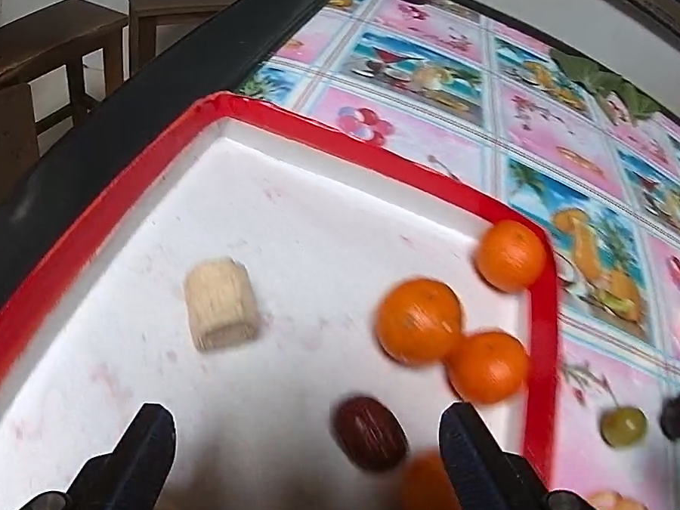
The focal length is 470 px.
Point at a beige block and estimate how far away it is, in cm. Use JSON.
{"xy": [224, 305], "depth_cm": 16.7}
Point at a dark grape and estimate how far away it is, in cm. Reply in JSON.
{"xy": [679, 415], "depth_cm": 19.8}
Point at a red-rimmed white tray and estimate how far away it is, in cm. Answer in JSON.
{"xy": [209, 115], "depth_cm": 24.1}
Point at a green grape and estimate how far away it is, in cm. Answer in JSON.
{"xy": [622, 426], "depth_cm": 18.7}
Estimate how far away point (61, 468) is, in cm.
14.0
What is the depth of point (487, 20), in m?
0.542
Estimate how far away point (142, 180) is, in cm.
20.3
